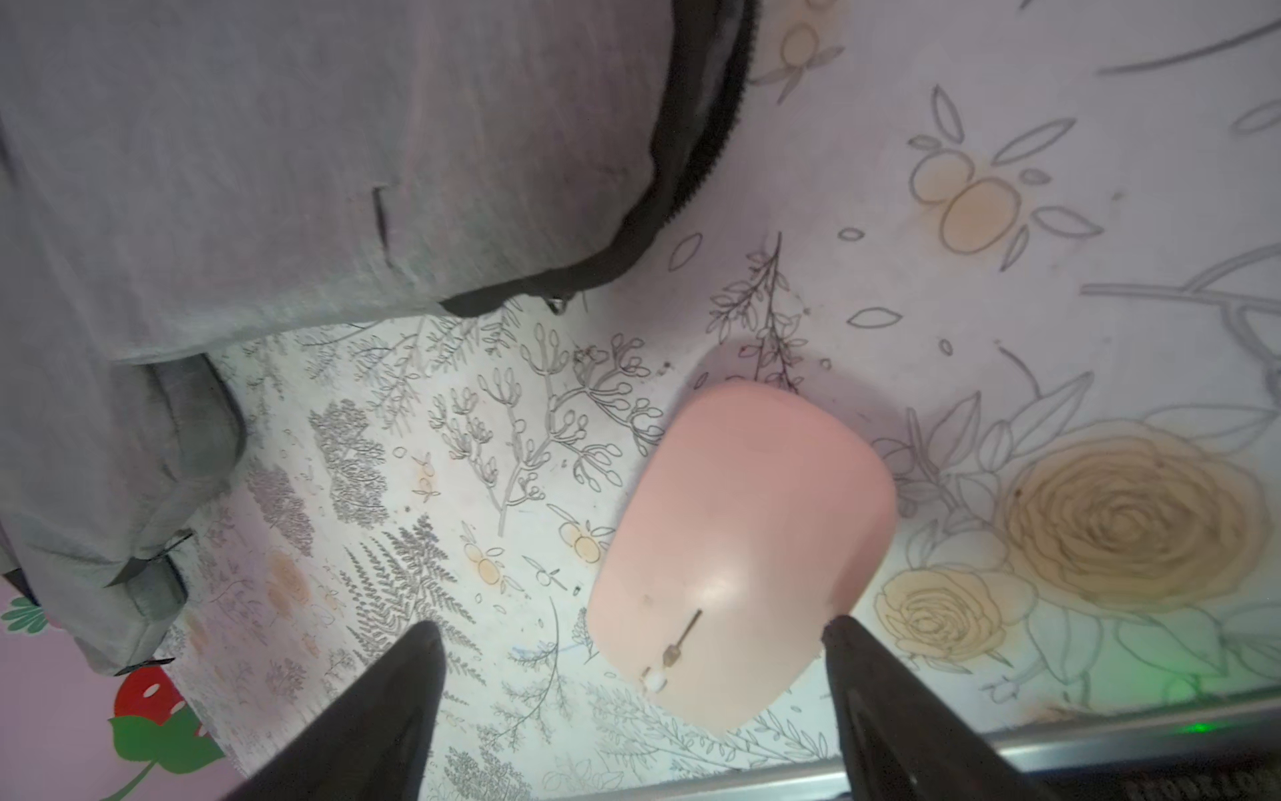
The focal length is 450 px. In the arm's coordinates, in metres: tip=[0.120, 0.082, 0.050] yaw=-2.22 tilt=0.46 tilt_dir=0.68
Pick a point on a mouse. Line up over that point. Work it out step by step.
Mouse: pixel (742, 555)
Going straight down, the gripper lands at: (678, 576)
Error right in the picture ≈ 0.015 m
Error up in the picture ≈ 0.010 m
Picture right, in the arm's axes = (cos(yaw), sin(yaw)) = (cos(-2.22), sin(-2.22)) = (-0.605, -0.797)
Picture up, in the arm's axes = (-sin(yaw), cos(yaw)) = (0.797, -0.605)
Move = error right * picture right + error up * picture up = 0.015 * (-0.605, -0.797) + 0.010 * (0.797, -0.605) = (-0.001, -0.018) m
New position = tip + move = (0.120, 0.082) + (-0.001, -0.018) = (0.119, 0.064) m
Distance to move = sqrt((-0.001)^2 + (-0.018)^2) = 0.018 m
Lined up before moving (within 0.02 m)? 0.018 < 0.02, so yes
